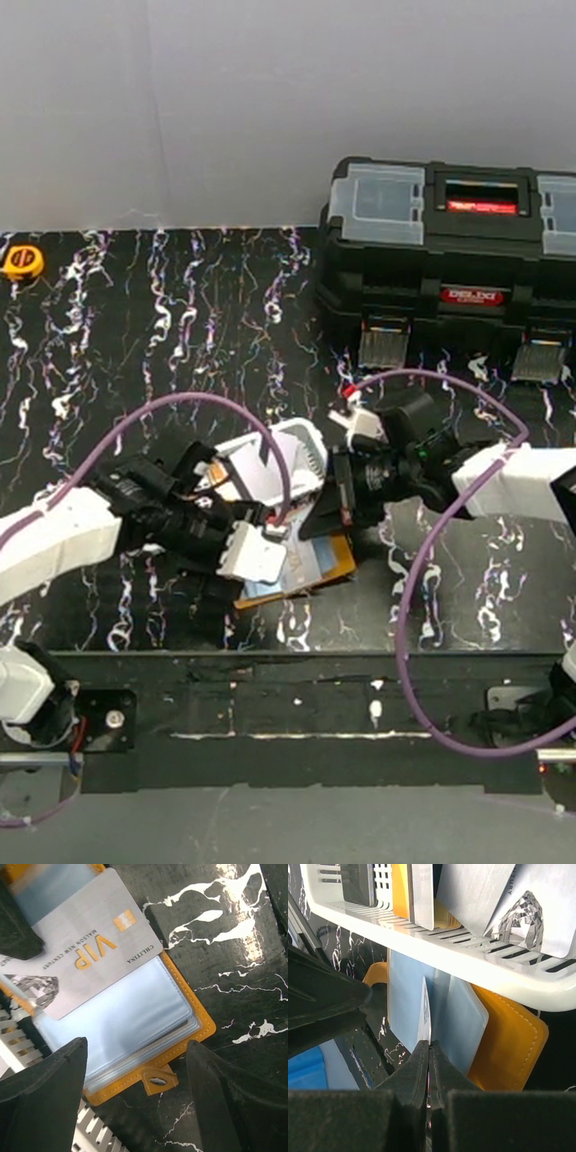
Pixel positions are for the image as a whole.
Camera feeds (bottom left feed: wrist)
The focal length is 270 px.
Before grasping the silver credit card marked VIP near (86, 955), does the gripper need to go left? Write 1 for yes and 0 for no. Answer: 1
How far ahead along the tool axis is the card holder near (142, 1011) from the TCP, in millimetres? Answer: I'd say 28 millimetres.
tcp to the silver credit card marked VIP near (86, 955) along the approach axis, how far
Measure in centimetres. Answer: Approx. 4.3 centimetres.
